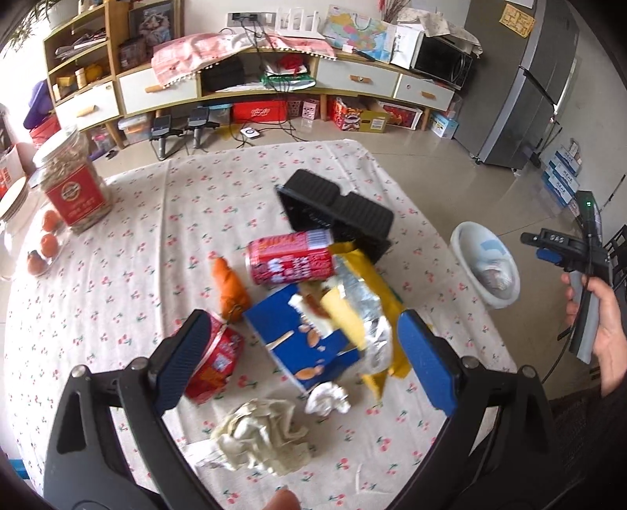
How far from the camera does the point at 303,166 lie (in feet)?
1.295

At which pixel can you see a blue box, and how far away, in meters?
(298, 353), 0.206 meters

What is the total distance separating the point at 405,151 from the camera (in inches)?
45.18

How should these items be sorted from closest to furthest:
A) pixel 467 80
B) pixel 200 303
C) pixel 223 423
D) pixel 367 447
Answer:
1. pixel 223 423
2. pixel 367 447
3. pixel 200 303
4. pixel 467 80

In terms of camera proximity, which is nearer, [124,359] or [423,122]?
[124,359]

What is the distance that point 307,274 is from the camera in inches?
9.20

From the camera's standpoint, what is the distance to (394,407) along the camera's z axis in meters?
0.195

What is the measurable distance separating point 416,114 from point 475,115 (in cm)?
46.1

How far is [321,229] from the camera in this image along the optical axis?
0.798 ft

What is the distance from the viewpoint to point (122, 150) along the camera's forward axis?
2.983ft

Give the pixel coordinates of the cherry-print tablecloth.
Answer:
(157,220)

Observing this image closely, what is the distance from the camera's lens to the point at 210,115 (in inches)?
38.71

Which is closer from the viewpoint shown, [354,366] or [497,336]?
[354,366]

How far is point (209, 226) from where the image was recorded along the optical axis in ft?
0.994

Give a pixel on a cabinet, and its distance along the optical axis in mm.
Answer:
(255, 86), 926 mm

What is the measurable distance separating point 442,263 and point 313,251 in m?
0.221

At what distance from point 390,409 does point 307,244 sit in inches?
7.53

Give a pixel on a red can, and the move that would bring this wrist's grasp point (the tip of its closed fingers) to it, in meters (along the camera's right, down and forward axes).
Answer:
(290, 257), offset (-0.012, -0.025, 0.098)

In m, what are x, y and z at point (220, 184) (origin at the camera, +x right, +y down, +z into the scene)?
(-0.127, -0.096, 0.349)

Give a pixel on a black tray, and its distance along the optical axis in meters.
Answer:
[337, 208], 0.200 meters

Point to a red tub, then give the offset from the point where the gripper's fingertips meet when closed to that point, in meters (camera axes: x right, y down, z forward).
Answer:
[220,357], offset (-0.072, 0.062, 0.056)

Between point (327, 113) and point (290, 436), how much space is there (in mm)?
1379

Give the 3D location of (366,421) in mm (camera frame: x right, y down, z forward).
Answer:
(62, 172, 185)
